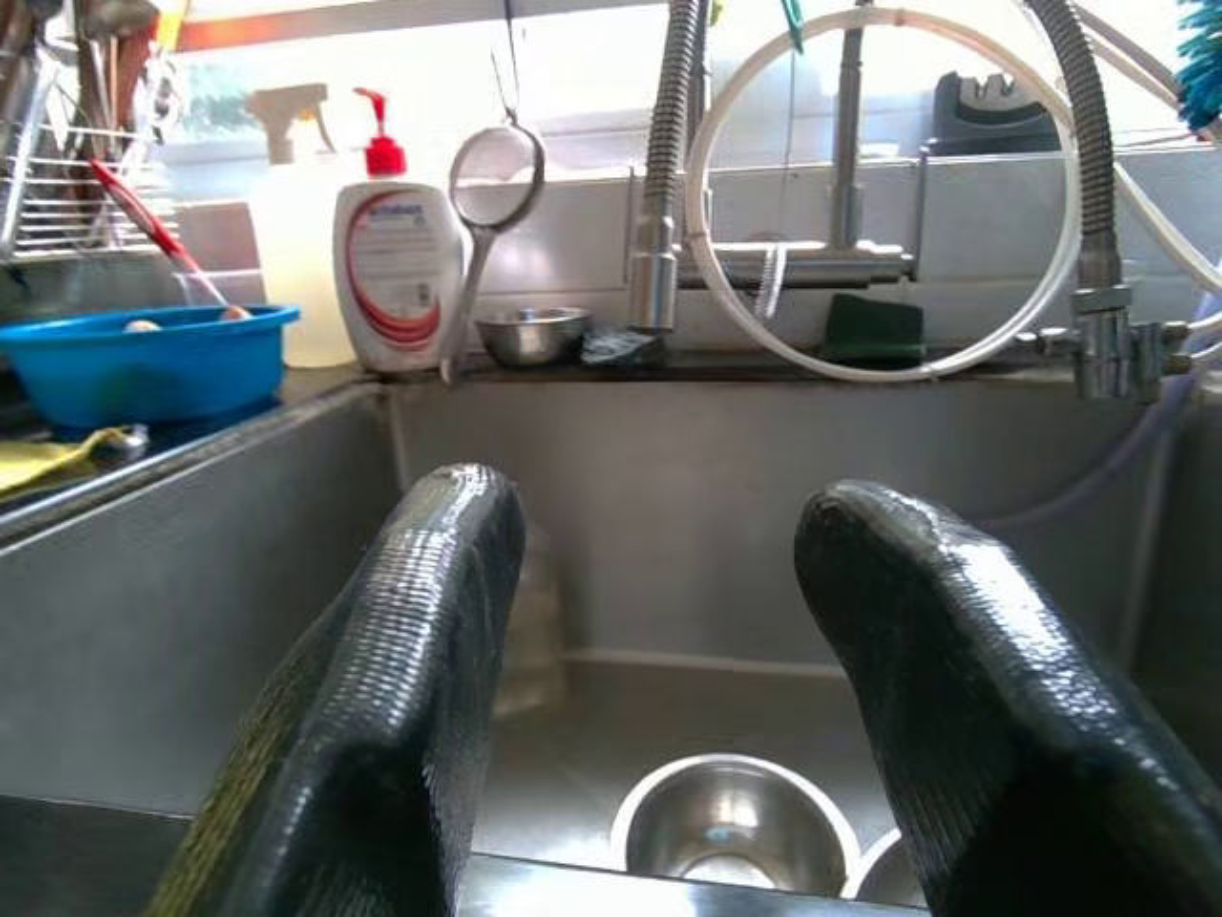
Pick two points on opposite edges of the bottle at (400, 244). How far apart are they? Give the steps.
Actual span ~ 15.8 cm
Opposite edges: (400, 146), (400, 371)
Span in the image = 371 - 146 = 225 px
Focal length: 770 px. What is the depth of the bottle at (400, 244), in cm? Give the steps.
Depth = focal length * actual span / span in the image = 770 * 15.8 / 225 = 54.1 cm
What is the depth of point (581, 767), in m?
0.49
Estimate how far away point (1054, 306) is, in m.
0.50
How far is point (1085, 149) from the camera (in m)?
0.35
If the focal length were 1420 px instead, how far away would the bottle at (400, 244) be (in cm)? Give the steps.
Depth = focal length * actual span / span in the image = 1420 * 15.8 / 225 = 99.7 cm
